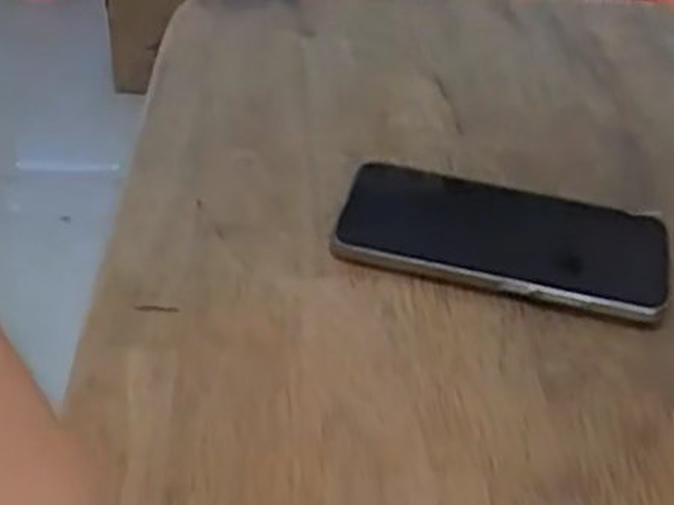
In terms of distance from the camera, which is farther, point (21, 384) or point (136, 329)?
point (136, 329)

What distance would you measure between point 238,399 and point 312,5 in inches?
14.75

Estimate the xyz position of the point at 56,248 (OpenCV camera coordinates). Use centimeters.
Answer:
(-49.2, -0.7, 165.3)

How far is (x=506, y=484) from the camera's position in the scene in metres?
0.358

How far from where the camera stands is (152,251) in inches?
17.65

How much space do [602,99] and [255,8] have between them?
24.2 cm

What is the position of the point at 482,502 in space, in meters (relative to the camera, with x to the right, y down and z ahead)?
(0.054, 0.094, 0.351)

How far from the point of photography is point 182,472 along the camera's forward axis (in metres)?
0.350

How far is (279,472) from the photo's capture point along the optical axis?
35.8cm

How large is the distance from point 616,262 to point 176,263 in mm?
211

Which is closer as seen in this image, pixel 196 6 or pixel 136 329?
pixel 136 329

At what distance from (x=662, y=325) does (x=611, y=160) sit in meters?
0.149

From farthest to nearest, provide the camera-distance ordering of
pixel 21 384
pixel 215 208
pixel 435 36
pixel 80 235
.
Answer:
pixel 80 235
pixel 435 36
pixel 215 208
pixel 21 384

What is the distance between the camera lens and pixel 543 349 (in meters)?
0.425

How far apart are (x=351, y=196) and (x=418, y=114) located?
0.346ft

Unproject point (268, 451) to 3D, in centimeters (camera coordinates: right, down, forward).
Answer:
(-2.7, 7.8, 36.7)

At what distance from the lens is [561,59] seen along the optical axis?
0.645 meters

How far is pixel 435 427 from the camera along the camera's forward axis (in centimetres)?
38.2

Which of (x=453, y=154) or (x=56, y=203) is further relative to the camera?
(x=56, y=203)

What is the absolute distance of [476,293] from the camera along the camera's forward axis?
1.470 ft

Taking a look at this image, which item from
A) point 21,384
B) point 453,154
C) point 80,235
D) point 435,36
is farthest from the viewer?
point 80,235

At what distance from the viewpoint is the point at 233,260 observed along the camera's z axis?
44.5 centimetres

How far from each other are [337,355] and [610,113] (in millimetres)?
285
